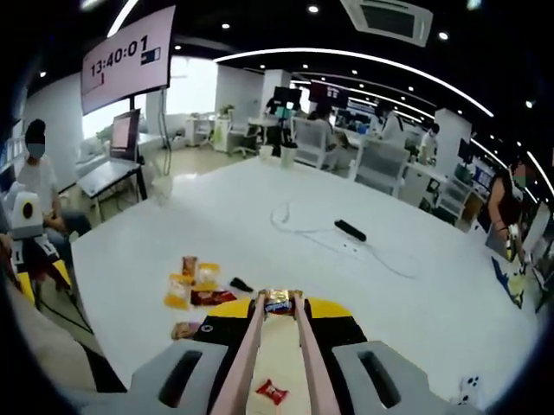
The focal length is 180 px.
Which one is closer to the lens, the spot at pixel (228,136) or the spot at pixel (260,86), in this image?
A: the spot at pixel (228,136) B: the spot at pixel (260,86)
A
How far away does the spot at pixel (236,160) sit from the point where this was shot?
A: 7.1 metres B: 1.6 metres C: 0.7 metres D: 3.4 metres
D
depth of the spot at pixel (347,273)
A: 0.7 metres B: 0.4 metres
B
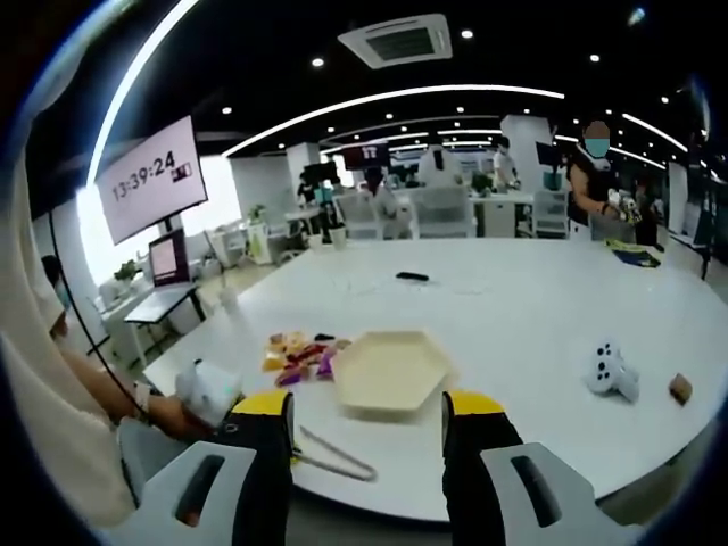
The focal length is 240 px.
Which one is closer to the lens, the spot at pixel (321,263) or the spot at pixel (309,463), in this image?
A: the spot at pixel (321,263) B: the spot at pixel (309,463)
B
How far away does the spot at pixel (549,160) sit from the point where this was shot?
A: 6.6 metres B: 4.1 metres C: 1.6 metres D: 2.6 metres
D
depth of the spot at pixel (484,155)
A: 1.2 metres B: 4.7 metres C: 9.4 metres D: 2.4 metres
B
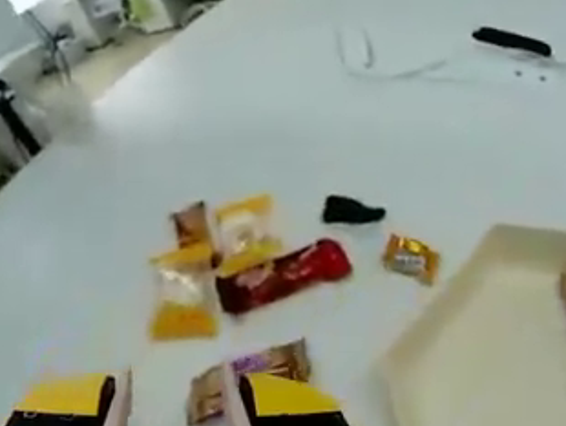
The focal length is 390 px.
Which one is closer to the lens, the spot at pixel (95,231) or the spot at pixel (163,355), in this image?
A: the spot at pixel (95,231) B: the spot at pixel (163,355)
B
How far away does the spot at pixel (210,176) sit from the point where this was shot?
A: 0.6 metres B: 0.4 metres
B
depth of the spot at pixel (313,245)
0.3 metres.
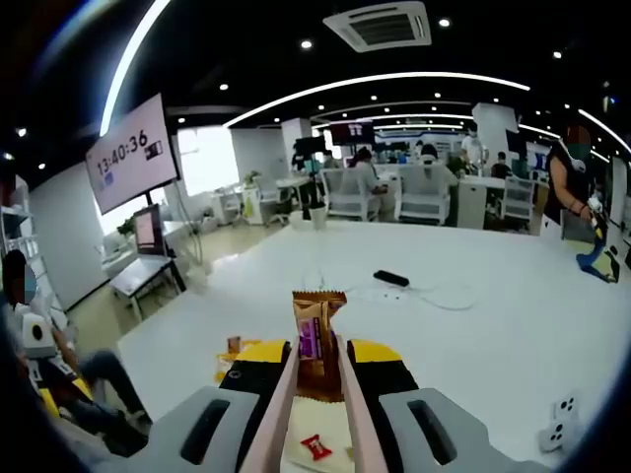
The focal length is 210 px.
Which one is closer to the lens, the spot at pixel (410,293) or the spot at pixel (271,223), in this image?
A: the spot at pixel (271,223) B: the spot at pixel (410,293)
B
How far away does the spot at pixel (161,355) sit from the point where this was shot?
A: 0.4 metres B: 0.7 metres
A
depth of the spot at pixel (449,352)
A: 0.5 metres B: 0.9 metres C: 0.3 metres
C
